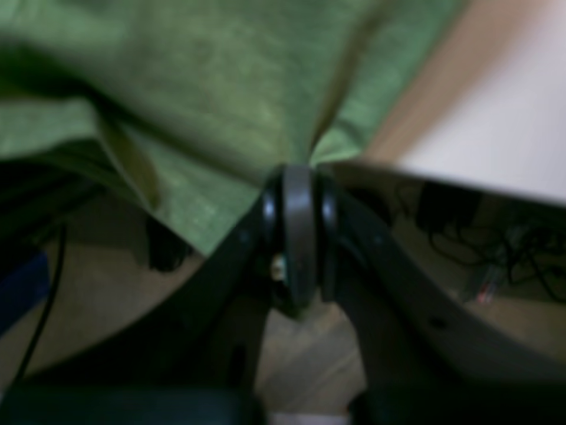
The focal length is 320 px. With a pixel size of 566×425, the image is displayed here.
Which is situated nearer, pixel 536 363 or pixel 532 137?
pixel 536 363

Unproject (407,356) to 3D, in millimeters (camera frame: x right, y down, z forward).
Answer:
(23, 27, 58)

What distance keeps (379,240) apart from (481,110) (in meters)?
0.075

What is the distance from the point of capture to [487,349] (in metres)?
0.050

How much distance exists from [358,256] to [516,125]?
0.303 feet

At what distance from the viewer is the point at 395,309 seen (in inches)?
2.41

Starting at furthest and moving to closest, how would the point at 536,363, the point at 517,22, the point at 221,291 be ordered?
the point at 517,22, the point at 221,291, the point at 536,363

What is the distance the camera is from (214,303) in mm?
65

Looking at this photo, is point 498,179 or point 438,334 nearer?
point 438,334

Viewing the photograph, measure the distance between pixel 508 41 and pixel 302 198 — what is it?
0.310 feet

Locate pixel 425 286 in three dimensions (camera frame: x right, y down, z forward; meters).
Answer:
(0.030, 0.015, 0.065)

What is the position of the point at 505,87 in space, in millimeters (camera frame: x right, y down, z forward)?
(82, -46, 112)

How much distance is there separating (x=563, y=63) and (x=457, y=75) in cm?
4.2

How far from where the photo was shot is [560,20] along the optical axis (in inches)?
4.15

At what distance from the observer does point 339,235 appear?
0.090 meters

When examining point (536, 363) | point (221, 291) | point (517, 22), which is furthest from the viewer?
point (517, 22)

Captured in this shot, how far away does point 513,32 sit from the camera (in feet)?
0.348

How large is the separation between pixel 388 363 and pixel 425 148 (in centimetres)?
8.2

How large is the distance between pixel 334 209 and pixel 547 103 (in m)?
0.099

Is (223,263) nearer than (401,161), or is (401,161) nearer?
(223,263)

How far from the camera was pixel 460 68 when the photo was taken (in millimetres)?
110

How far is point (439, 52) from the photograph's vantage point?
0.108 metres

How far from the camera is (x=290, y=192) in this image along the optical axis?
92mm
